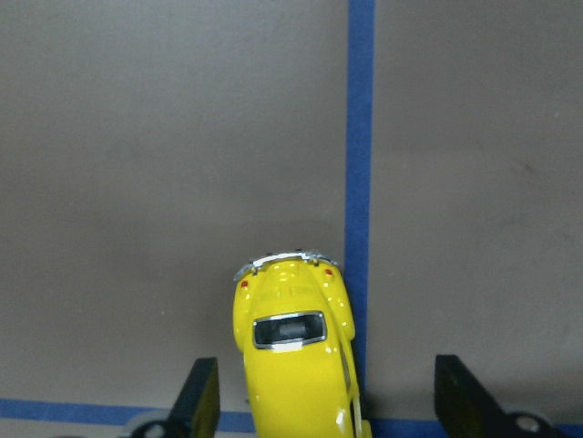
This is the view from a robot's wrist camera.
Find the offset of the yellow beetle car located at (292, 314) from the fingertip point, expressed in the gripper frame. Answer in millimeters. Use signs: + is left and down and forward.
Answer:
[12, -24, -4]
